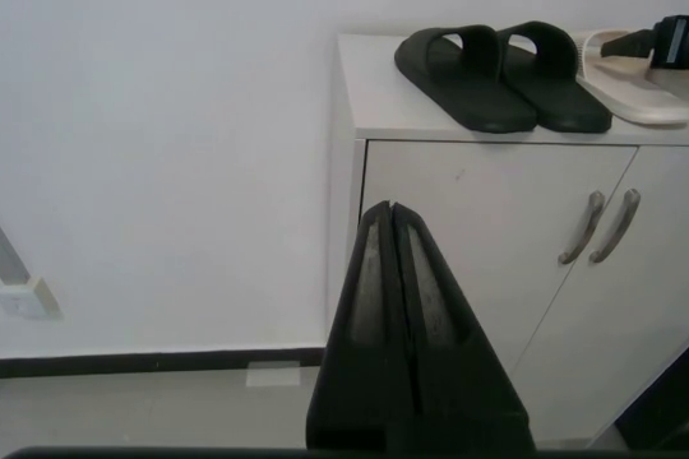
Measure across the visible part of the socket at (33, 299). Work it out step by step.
Actual span ~ 7.3 cm
Edges: (4, 309), (51, 294)
Span in pixels = sqrt((51 - 4)**2 + (309 - 294)**2) = 49 px
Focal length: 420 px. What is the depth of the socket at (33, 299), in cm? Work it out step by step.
Depth = focal length * actual span / span in pixels = 420 * 7.3 / 49 = 62.6 cm
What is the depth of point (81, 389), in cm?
72.8
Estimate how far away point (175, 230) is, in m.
0.579
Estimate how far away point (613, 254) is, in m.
0.363
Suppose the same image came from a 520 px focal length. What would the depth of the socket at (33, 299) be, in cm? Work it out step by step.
Depth = focal length * actual span / span in pixels = 520 * 7.3 / 49 = 77.5 cm
